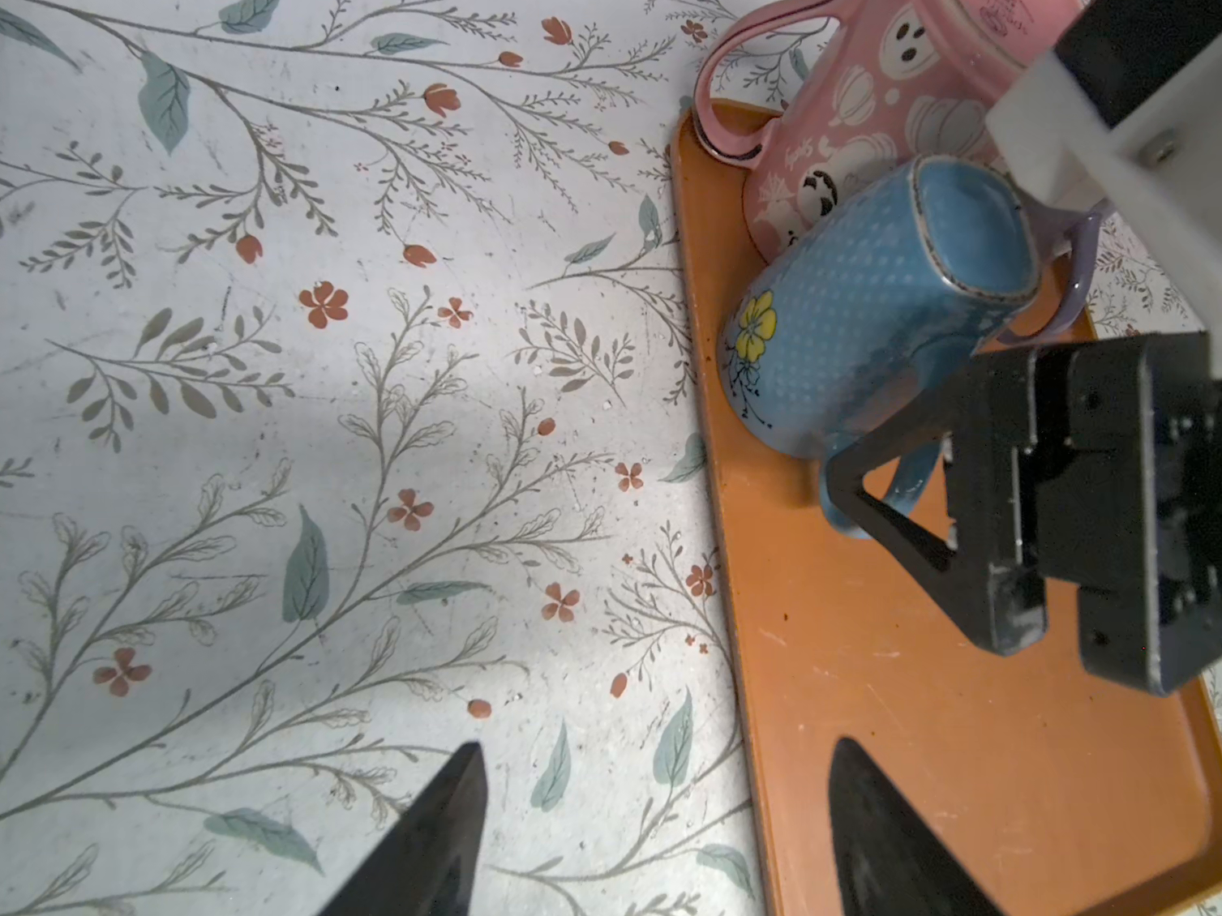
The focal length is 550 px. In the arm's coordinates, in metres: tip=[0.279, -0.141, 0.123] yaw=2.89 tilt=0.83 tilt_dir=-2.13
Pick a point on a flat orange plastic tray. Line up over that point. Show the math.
Flat orange plastic tray: pixel (973, 772)
Where the gripper would land: (554, 714)
Offset right in the picture ≈ 0.185 m
Offset up in the picture ≈ -0.029 m
Picture right, in the arm's axes = (cos(yaw), sin(yaw)) = (cos(2.89), sin(2.89)) = (-0.969, 0.249)
Picture up, in the arm's axes = (-sin(yaw), cos(yaw)) = (-0.249, -0.969)
Move = offset right × picture right + offset up × picture up = 0.185 × (-0.969, 0.249) + (-0.029) × (-0.249, -0.969) = (-0.172, 0.074) m
New position = tip + move = (0.279, -0.141) + (-0.172, 0.074) = (0.107, -0.067) m
Distance to move = √((-0.172)² + 0.074²) = 0.187 m
Lined up already (within 0.02 m)? 0.187 ≥ 0.02, so no
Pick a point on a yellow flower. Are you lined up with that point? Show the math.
Yellow flower: pixel (756, 327)
Where the gripper would land: (554, 714)
Offset right in the picture ≈ 0.066 m
Offset up in the picture ≈ 0.133 m
Picture right, in the arm's axes = (cos(yaw), sin(yaw)) = (cos(2.89), sin(2.89)) = (-0.969, 0.249)
Picture up, in the arm's axes = (-sin(yaw), cos(yaw)) = (-0.249, -0.969)
Move = offset right × picture right + offset up × picture up = 0.066 × (-0.969, 0.249) + 0.133 × (-0.249, -0.969) = (-0.097, -0.112) m
New position = tip + move = (0.279, -0.141) + (-0.097, -0.112) = (0.182, -0.253) m
Distance to move = √((-0.097)² + (-0.112)²) = 0.148 m
Lined up (within 0.02 m)? 0.148 ≥ 0.02, so no
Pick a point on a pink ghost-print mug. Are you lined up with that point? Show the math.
Pink ghost-print mug: pixel (872, 100)
Where the gripper would land: (554, 714)
Offset right in the picture ≈ 0.090 m
Offset up in the picture ≈ 0.196 m
Picture right, in the arm's axes = (cos(yaw), sin(yaw)) = (cos(2.89), sin(2.89)) = (-0.969, 0.249)
Picture up, in the arm's axes = (-sin(yaw), cos(yaw)) = (-0.249, -0.969)
Move = offset right × picture right + offset up × picture up = 0.090 × (-0.969, 0.249) + 0.196 × (-0.249, -0.969) = (-0.136, -0.168) m
New position = tip + move = (0.279, -0.141) + (-0.136, -0.168) = (0.143, -0.309) m
Distance to move = √((-0.136)² + (-0.168)²) = 0.216 m
Lined up (within 0.02 m)? 0.216 ≥ 0.02, so no
